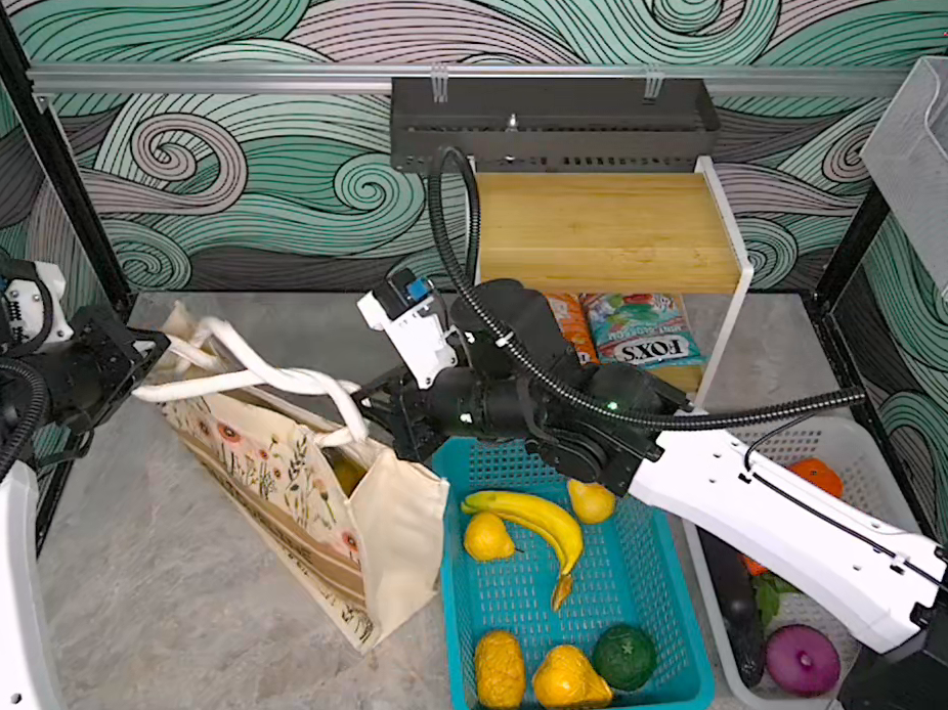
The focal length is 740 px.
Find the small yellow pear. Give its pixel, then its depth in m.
(486, 535), 0.909 m
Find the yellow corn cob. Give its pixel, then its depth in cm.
(501, 672), 79.9 cm
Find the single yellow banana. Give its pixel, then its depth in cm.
(542, 517), 91.3 cm
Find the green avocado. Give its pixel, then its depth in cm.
(623, 657), 80.7 cm
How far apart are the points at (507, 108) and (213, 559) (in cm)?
68.4
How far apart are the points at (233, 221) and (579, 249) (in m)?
0.587
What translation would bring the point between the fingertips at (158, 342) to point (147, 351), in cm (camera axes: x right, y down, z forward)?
0.4, 0.9, -3.4
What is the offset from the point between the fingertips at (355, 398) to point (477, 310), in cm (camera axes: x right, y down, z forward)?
10.3, -7.0, -19.0
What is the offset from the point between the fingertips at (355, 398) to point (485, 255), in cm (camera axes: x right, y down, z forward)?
12.8, -14.9, 13.1
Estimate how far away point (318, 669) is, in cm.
85.7
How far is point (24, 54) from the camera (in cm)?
95.2
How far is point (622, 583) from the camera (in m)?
0.911
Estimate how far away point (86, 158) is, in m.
1.080
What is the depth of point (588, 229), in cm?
83.7
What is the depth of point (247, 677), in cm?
84.9
